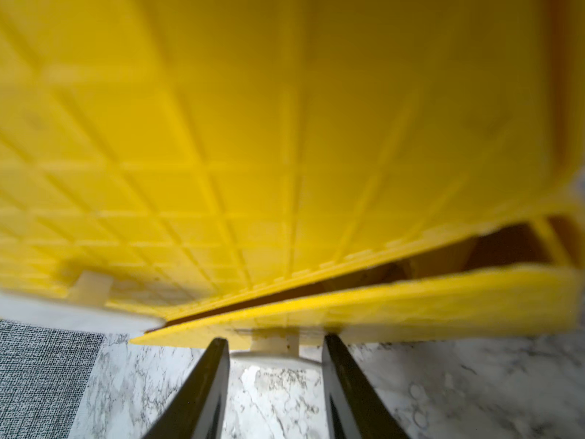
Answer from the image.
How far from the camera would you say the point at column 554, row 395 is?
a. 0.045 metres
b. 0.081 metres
b.
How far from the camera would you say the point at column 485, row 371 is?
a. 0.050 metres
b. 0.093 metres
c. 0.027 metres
b.
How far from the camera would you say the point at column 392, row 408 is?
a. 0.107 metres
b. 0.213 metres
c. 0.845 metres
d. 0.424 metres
a.
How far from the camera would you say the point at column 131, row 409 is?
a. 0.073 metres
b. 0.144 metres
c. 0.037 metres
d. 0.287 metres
d.
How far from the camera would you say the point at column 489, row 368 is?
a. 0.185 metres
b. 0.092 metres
b.
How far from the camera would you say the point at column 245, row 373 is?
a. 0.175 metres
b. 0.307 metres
a.
